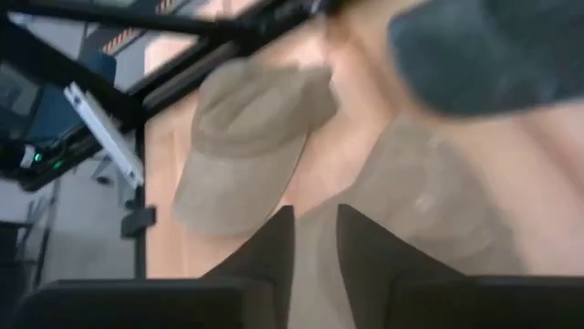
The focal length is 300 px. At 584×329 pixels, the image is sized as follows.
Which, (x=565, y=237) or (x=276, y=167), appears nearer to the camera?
(x=565, y=237)

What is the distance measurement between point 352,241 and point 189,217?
9.51 inches

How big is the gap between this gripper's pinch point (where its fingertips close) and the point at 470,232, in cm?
13.7

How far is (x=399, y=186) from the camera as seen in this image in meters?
0.195

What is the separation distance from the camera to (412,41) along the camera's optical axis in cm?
25.8

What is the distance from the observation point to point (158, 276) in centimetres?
34.1

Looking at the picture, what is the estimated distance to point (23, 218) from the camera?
2028 millimetres

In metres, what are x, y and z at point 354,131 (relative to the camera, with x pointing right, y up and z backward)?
(0.066, 0.037, -0.299)

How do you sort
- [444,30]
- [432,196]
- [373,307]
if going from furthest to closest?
[444,30] > [432,196] > [373,307]

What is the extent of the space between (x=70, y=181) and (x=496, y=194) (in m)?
2.353

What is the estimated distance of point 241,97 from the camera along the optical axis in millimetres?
302

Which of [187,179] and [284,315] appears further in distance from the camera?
[187,179]

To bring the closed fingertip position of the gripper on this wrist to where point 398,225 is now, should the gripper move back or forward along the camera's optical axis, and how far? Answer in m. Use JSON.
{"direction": "forward", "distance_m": 0.074}

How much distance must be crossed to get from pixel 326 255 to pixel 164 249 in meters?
0.226

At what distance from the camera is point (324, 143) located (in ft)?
1.015

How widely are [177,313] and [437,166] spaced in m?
0.197

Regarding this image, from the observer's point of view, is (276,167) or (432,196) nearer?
(432,196)

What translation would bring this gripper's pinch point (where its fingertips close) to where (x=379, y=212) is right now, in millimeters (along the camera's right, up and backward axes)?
(48, -11, -83)

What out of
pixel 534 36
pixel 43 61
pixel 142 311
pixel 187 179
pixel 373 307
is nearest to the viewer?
pixel 142 311

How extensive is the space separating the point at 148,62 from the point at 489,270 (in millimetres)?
531

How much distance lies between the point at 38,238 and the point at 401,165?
239.9 cm

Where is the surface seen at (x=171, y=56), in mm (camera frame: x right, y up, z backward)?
(-185, 175, -463)

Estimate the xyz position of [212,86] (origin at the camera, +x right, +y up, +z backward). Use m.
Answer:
(-0.091, 0.096, -0.348)

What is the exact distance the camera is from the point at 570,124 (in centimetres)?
22.1

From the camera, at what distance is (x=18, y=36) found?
0.316 metres

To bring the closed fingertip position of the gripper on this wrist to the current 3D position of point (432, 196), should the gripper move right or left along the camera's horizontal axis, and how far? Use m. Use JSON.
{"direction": "right", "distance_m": 0.080}

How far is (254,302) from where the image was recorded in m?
0.037
